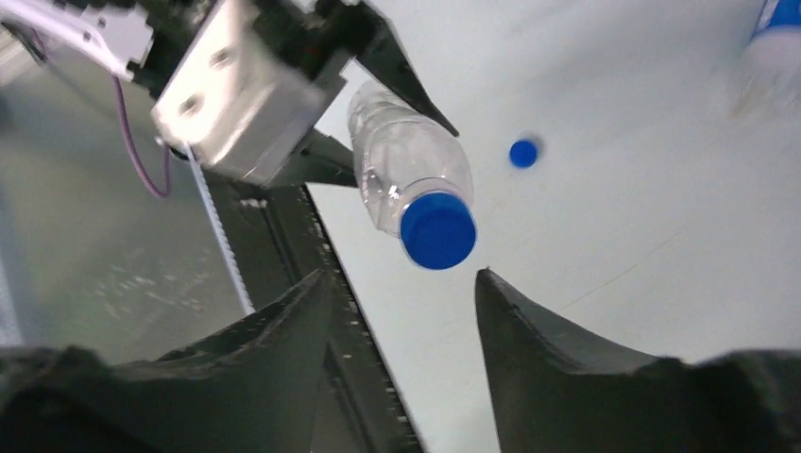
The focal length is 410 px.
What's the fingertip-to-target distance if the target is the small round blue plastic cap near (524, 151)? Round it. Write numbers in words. thirty-four centimetres
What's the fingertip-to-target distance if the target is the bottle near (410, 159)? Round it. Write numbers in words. six centimetres
